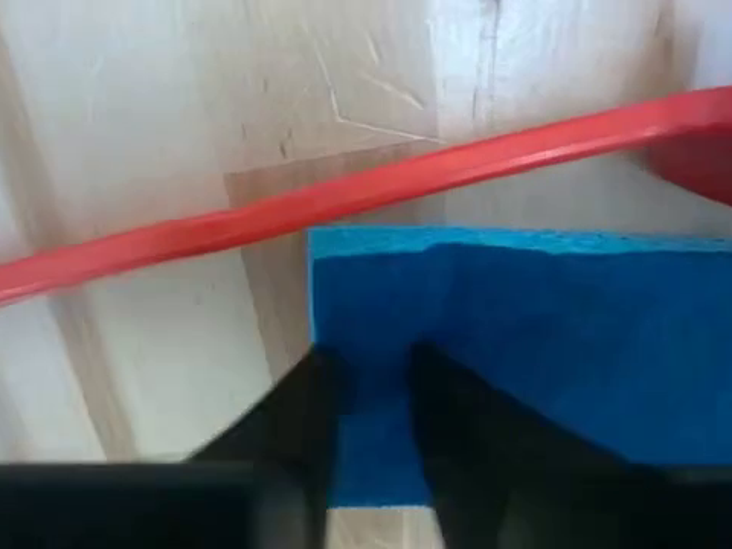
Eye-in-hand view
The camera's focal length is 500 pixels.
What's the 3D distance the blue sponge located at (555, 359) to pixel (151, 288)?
8.6 cm

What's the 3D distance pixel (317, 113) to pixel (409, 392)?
5.8 cm

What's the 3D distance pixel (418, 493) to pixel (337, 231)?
5.9 cm

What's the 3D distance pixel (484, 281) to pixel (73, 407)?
9.7 cm

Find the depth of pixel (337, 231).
9.9 cm

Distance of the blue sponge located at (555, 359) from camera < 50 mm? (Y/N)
N

